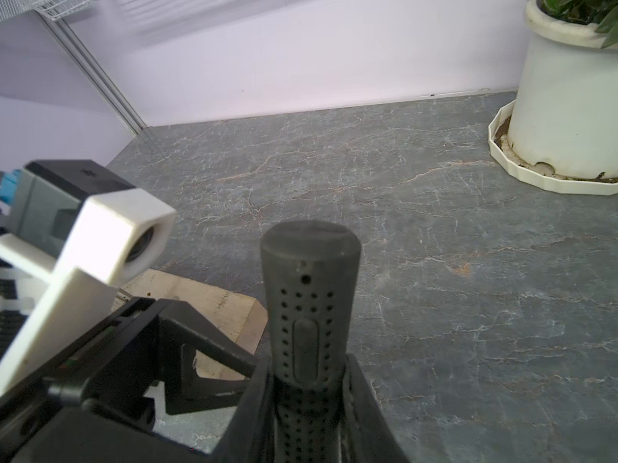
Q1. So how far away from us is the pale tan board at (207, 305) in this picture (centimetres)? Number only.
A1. 27.5

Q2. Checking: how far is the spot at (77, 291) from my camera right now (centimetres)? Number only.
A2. 9.2

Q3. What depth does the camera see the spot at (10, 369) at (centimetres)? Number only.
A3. 8.8

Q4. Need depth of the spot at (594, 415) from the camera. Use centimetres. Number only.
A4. 18.7

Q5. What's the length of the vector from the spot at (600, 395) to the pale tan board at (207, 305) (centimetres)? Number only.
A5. 32.8

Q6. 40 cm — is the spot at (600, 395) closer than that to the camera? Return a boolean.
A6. True

